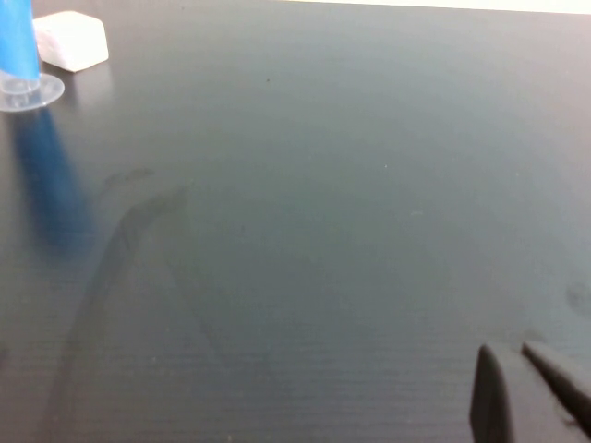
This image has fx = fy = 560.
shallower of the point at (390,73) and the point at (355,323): the point at (355,323)
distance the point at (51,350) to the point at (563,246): 22 cm
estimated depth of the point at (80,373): 19 cm
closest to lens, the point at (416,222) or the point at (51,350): the point at (51,350)
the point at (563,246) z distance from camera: 26 cm
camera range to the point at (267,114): 34 cm
